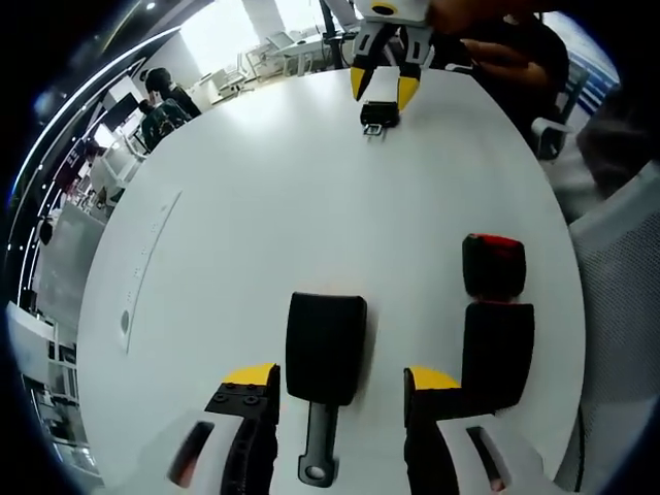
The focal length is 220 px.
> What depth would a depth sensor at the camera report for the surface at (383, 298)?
6.4 inches
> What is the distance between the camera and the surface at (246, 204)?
9.2 inches
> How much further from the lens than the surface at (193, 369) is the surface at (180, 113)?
49.6 inches
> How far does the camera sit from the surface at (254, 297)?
7.3 inches
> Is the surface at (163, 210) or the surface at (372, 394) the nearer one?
the surface at (372, 394)
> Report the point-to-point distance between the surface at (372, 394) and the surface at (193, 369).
7.0 inches
